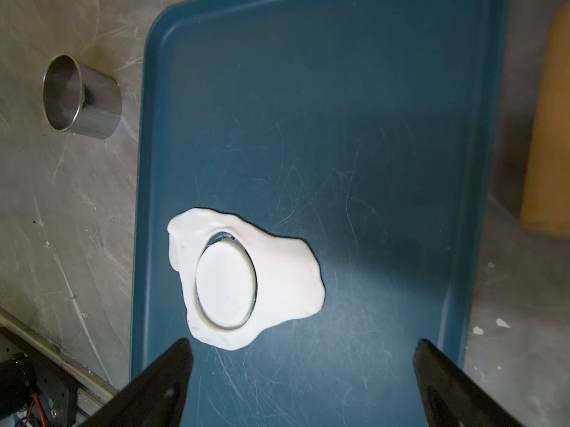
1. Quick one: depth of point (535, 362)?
124 mm
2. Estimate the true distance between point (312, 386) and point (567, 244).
174 mm
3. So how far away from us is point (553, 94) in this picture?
99 mm
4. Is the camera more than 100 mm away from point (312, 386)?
Yes
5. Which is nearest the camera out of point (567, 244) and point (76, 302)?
Point (567, 244)
